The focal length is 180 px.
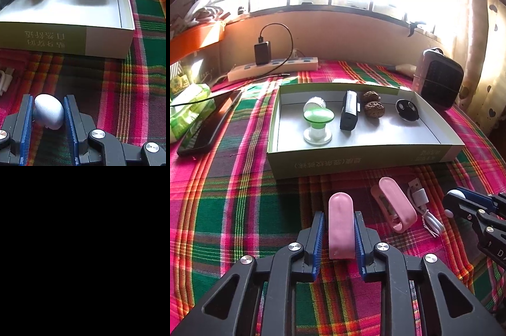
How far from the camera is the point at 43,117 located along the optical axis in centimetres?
11.0

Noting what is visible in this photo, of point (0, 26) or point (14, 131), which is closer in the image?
point (14, 131)

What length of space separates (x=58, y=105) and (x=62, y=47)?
0.06 m

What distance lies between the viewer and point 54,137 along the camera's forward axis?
4.82 inches

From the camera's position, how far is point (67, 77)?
14.7 cm

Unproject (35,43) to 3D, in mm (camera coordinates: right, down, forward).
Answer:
(-41, -34, 149)

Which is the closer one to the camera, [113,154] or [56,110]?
[113,154]

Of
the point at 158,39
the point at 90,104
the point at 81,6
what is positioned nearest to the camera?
the point at 90,104

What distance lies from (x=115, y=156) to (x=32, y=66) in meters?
0.11

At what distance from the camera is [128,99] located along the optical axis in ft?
0.46

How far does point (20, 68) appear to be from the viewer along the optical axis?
0.15 m

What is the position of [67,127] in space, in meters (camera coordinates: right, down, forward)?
(-0.008, 0.026, 0.101)

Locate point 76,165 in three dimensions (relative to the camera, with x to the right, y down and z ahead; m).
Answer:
(-0.001, 0.036, 0.073)

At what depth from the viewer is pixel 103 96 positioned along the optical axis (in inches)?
5.50

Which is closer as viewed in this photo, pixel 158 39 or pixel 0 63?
pixel 0 63

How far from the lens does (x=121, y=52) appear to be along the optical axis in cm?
14.9

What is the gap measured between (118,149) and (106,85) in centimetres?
7.3

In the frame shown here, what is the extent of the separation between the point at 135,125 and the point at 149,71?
52 mm

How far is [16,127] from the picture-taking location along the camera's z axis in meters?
0.08

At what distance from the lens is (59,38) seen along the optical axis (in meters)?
0.14

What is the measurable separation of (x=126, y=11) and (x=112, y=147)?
0.424ft

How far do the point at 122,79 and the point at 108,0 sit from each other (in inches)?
4.34

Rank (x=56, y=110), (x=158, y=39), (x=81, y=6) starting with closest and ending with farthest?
1. (x=56, y=110)
2. (x=158, y=39)
3. (x=81, y=6)
